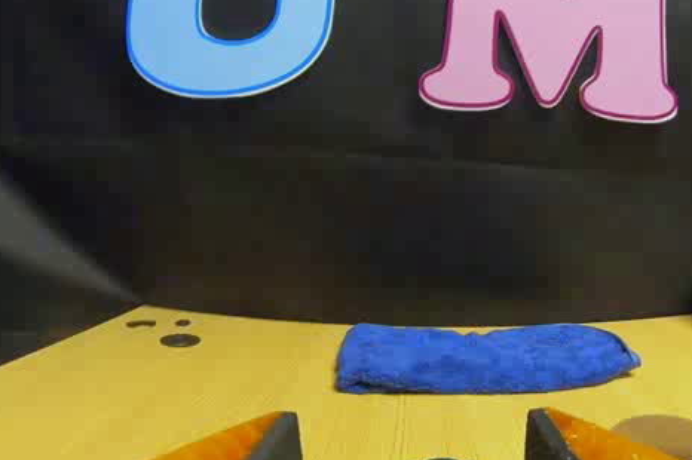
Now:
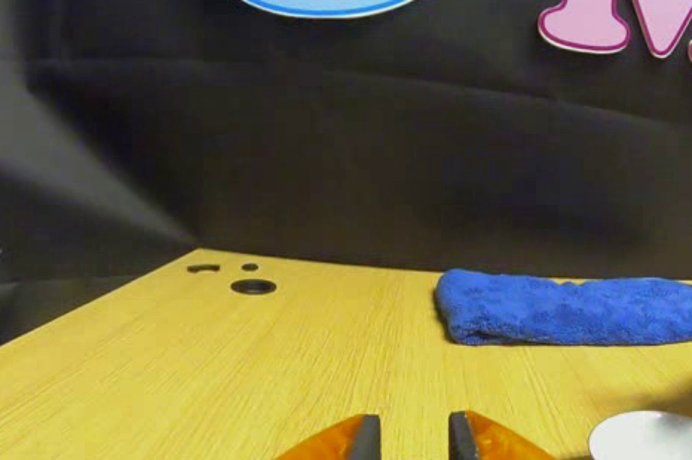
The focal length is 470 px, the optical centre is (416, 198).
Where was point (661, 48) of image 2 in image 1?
[548, 97]
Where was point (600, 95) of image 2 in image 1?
[491, 150]
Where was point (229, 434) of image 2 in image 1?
[120, 459]
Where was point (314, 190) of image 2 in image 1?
[229, 252]
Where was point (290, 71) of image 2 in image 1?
[199, 145]
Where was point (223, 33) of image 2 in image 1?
[141, 110]
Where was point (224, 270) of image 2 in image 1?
[159, 326]
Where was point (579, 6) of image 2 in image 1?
[459, 64]
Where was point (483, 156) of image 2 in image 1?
[378, 215]
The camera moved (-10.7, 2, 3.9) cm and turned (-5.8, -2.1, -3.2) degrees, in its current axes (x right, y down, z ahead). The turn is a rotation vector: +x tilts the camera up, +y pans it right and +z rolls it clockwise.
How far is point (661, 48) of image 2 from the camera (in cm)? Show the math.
In image 1: (548, 97)
Lens distortion: too large to triangulate
Depth ≈ 51.9 cm
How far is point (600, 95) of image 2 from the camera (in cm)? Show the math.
In image 1: (491, 150)
Lens distortion: too large to triangulate
Depth ≈ 54.2 cm
